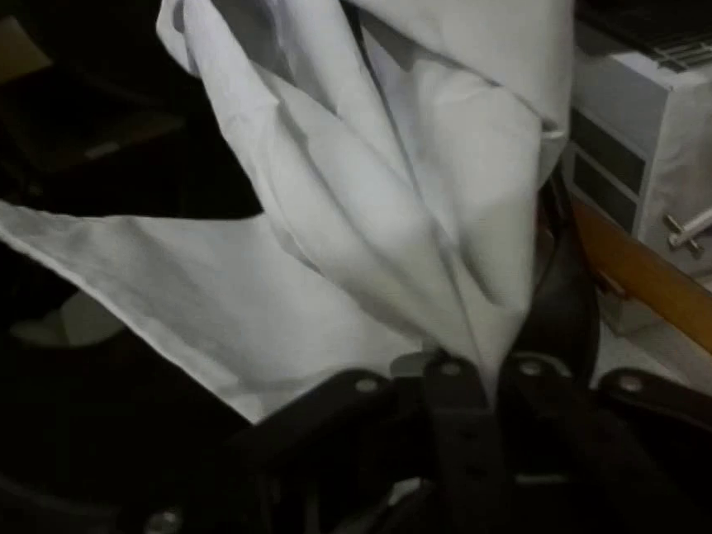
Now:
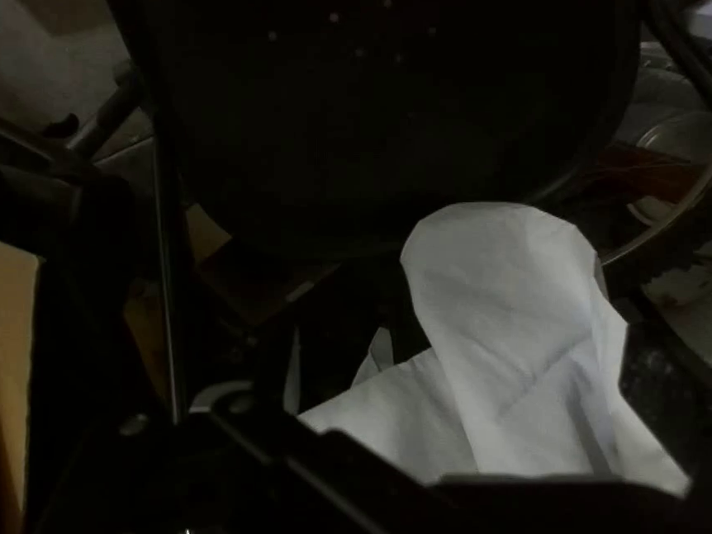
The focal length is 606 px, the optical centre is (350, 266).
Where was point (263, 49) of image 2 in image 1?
out of view
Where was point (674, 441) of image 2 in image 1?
on the gripper
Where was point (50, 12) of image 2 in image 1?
out of view
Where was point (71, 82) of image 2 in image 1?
out of view
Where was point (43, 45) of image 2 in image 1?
out of view
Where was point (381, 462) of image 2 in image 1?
on the gripper
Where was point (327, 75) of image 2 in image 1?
out of view
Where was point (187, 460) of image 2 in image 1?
on the gripper
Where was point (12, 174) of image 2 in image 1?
out of view
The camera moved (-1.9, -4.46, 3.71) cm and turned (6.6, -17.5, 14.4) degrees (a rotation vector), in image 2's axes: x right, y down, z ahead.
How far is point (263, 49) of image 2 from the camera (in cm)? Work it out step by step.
Same point in image 1: out of view, so can't triangulate
Depth ≈ 46.4 cm
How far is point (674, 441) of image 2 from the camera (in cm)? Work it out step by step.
Same point in image 1: it moves with the camera, so can't triangulate
Depth ≈ 13.7 cm
